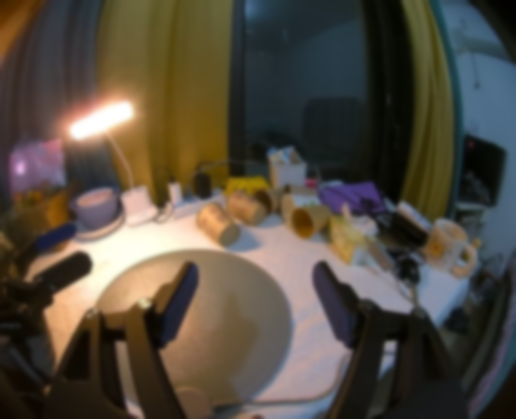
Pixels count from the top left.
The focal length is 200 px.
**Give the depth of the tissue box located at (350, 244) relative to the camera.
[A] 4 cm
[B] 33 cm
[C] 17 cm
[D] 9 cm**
B

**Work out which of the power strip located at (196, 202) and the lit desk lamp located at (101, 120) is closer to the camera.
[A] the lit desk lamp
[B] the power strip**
A

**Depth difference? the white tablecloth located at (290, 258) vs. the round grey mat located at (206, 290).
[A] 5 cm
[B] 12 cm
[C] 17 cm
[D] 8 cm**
D

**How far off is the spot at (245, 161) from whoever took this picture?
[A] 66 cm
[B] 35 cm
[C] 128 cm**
A

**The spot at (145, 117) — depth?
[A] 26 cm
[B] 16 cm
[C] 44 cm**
C

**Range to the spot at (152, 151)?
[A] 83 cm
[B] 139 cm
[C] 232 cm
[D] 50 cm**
D

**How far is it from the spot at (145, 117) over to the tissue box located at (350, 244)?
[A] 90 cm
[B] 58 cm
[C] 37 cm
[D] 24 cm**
B

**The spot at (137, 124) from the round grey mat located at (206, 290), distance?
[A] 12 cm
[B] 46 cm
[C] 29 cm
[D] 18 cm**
B

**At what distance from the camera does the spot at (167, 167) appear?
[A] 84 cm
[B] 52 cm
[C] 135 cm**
B

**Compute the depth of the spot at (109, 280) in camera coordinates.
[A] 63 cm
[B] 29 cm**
B

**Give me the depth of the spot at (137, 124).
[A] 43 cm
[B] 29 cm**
A

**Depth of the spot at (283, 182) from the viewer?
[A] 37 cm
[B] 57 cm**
B

